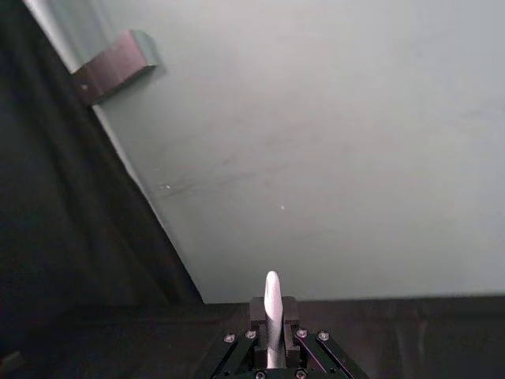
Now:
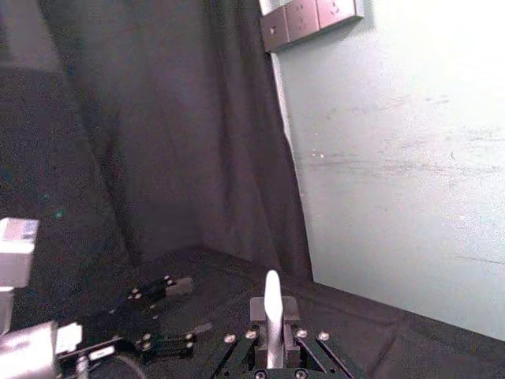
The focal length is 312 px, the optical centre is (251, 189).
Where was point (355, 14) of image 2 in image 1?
[146, 64]
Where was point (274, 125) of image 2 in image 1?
[116, 171]
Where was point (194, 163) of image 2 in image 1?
[41, 229]
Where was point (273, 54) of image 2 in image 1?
[95, 106]
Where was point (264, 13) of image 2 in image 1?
[72, 73]
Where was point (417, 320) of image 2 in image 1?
[239, 309]
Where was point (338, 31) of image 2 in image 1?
[141, 80]
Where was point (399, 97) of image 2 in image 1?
[207, 124]
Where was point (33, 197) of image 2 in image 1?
out of view
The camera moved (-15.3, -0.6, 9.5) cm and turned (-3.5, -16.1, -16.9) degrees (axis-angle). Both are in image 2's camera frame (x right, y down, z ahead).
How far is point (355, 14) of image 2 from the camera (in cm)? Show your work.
Same point in image 1: (146, 64)
Lens distortion: small
Without the rotation = (146, 64) rotated by (3.5, 16.1, 16.9) degrees = (277, 34)
Parallax in x = 277 - 355 = -78 px
Pixels from centre = 277 - 251 = 26 px
Depth = (focal length · move right - pixels from centre · move ahead) / parallax = (312 · (-15.3) - 26 · 9.5) / (-78) = (-4773.6 - 247) / (-78) = -5020.6 / (-78) = 64.4 cm
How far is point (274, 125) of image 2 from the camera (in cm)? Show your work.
Same point in image 1: (116, 171)
Lens distortion: small
Without the rotation = (116, 171) rotated by (3.5, 16.1, 16.9) degrees = (222, 130)
Parallax in x = 222 - 274 = -52 px
Pixels from centre = 222 - 251 = -29 px
Depth = (focal length · move right - pixels from centre · move ahead) / parallax = (312 · (-15.3) - (-29) · 9.5) / (-52) = (-4773.6 - (-275.5)) / (-52) = -4498.1 / (-52) = 86.5 cm
